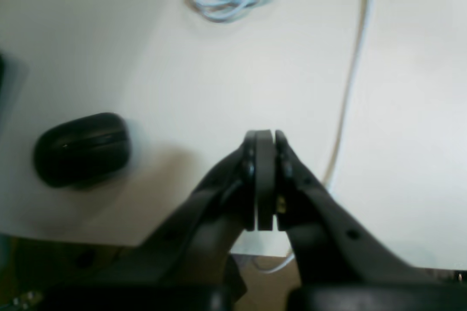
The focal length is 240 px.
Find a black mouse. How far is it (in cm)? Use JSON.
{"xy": [82, 148], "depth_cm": 22.6}
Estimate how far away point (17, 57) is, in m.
0.313
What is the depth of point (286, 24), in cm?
21.2
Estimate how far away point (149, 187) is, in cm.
25.3
